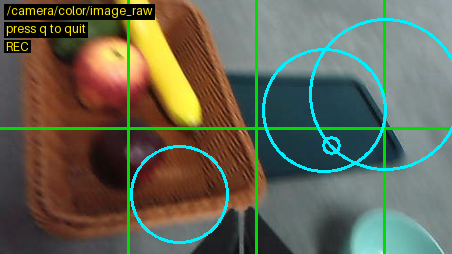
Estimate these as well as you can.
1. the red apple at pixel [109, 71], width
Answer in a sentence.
In reality, the red apple at pixel [109, 71] is 0.068 metres wide.
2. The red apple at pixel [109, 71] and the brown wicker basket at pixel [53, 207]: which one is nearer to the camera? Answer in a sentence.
Between the red apple at pixel [109, 71] and the brown wicker basket at pixel [53, 207], the one more in the foreground is the brown wicker basket.
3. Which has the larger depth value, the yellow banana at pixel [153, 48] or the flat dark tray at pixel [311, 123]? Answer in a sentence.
Of the two, the yellow banana at pixel [153, 48] and the flat dark tray at pixel [311, 123], the farther is the flat dark tray.
